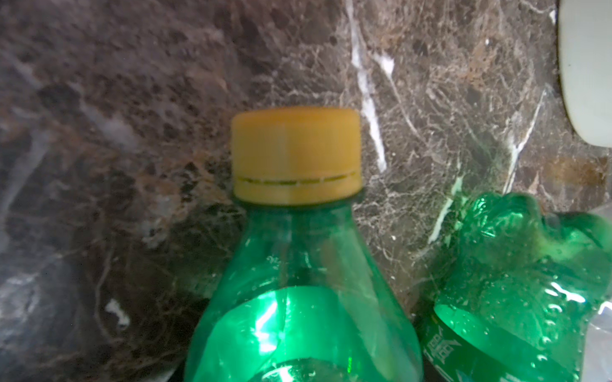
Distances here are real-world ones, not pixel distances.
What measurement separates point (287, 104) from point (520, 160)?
0.562ft

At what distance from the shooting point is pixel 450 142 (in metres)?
0.146

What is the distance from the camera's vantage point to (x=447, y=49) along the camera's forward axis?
0.132m

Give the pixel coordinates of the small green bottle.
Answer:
[301, 312]

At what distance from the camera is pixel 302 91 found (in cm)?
10.0

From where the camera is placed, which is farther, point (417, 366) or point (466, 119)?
point (466, 119)

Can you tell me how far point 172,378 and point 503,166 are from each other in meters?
0.197

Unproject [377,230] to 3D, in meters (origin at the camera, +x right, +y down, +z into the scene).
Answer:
(0.033, 0.017, 0.132)

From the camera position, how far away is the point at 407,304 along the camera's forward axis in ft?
0.505

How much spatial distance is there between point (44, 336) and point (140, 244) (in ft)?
0.103

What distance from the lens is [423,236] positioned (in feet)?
0.490

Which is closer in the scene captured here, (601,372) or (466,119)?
(466,119)

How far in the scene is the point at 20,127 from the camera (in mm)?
66

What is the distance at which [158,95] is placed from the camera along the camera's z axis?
3.09 inches

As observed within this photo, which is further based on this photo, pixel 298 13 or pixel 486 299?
pixel 486 299

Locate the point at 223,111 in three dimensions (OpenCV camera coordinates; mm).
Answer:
(-26, -23, 88)

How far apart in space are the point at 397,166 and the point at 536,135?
0.130 metres

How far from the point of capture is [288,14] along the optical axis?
0.303 ft
